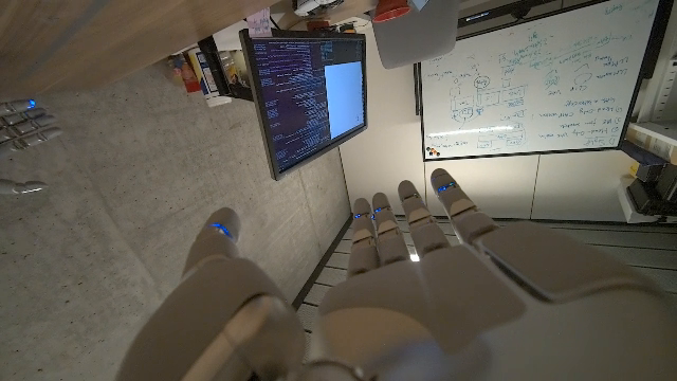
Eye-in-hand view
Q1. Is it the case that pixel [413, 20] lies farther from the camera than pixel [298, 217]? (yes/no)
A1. no

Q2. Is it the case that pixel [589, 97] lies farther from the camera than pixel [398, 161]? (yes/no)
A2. no

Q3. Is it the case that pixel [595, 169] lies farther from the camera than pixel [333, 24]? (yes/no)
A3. yes

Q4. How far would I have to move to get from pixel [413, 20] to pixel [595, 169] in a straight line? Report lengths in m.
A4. 1.75

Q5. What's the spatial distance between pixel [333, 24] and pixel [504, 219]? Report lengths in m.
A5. 2.07

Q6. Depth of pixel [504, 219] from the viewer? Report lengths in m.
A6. 2.17

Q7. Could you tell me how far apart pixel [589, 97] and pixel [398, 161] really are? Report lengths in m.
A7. 1.34

